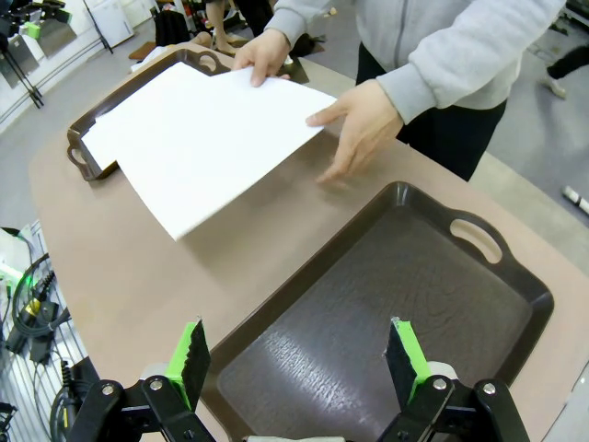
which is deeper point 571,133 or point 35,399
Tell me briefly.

point 571,133

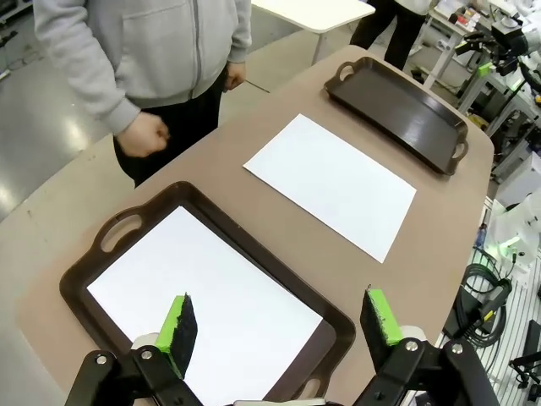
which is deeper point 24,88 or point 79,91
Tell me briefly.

point 24,88

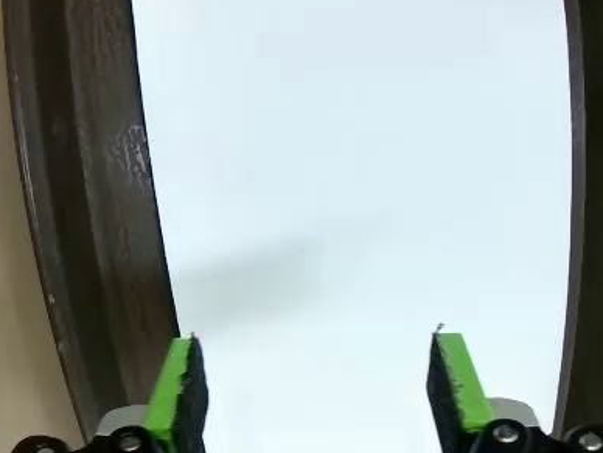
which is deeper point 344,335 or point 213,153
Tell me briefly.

point 344,335

